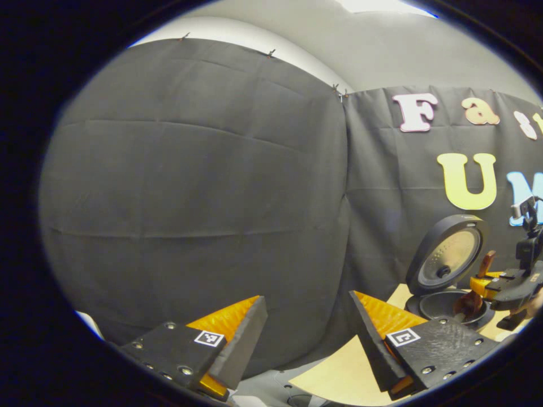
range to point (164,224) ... 49.1 cm
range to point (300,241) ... 77.7 cm
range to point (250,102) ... 67.7 cm
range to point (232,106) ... 63.0 cm
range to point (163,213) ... 49.2 cm
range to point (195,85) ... 53.4 cm
